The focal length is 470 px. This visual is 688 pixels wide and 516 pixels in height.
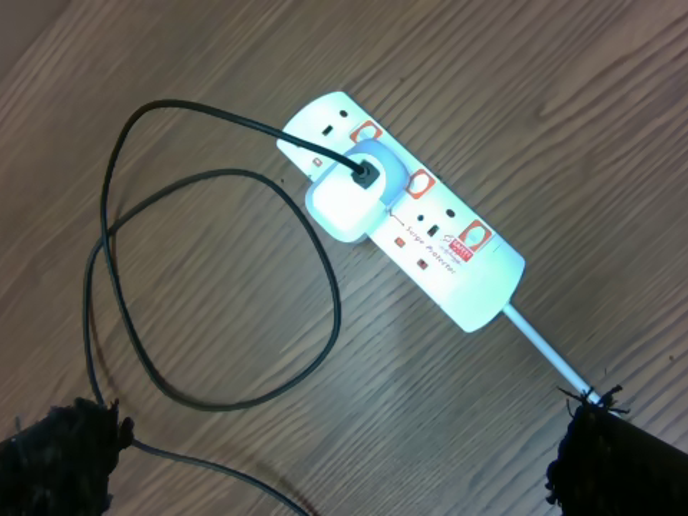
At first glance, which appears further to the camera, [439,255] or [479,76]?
[479,76]

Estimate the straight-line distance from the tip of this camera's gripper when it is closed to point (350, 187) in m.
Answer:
0.23

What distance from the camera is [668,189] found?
0.32 metres

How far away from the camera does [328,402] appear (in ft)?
1.20

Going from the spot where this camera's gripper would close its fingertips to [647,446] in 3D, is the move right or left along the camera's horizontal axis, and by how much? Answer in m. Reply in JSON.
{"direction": "right", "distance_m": 0.049}

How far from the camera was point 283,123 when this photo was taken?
38.2 cm

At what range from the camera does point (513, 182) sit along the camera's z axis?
343 millimetres

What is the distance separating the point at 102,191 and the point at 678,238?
0.46 metres

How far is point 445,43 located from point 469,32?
0.02 meters

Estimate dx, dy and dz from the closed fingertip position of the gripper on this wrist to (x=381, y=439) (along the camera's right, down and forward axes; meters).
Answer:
(0.029, 0.105, 0.262)

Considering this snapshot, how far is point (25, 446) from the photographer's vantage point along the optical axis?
0.226 ft

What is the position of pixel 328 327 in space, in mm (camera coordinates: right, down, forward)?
(-12, 55, 368)

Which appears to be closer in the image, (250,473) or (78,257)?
(250,473)

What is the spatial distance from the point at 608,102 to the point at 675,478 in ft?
1.10

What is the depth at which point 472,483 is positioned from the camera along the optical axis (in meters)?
0.34

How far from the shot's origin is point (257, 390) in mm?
378

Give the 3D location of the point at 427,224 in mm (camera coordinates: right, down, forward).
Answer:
(59, -24, 330)

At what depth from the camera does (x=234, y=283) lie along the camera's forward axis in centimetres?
38.5

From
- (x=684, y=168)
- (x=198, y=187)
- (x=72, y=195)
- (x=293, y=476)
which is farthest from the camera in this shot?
(x=72, y=195)

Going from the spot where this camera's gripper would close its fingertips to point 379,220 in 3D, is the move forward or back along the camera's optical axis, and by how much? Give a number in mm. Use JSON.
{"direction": "forward", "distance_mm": 222}

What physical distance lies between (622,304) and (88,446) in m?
0.34

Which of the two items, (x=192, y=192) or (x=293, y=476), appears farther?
(x=192, y=192)

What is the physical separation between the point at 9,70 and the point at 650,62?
0.55m

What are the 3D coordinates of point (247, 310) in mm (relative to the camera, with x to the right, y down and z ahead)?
(-79, 43, 382)

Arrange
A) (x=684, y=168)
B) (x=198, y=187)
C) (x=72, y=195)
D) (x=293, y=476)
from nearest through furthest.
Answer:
(x=684, y=168) → (x=293, y=476) → (x=198, y=187) → (x=72, y=195)

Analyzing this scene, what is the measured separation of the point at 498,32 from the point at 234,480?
41.1cm

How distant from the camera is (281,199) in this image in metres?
0.38
